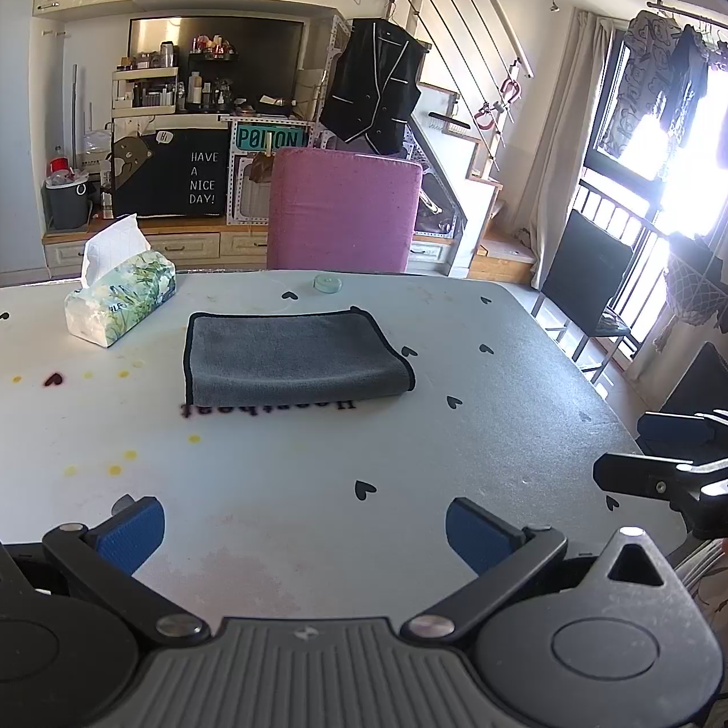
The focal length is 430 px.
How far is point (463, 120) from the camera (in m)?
1.825
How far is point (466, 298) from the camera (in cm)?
80.6
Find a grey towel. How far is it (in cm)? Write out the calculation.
Position in the image: (327, 357)
Edge pixels: (184, 360), (397, 353)
Size in pixels = √((397 - 184)² + (360 - 353)²) = 213 px
Real size ≈ 28.9 cm
Depth = focal length × real size / size in pixels = 430 × 28.9 / 213 = 58.3 cm
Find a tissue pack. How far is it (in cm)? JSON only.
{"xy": [104, 311], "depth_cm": 51.8}
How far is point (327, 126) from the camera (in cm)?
175.2
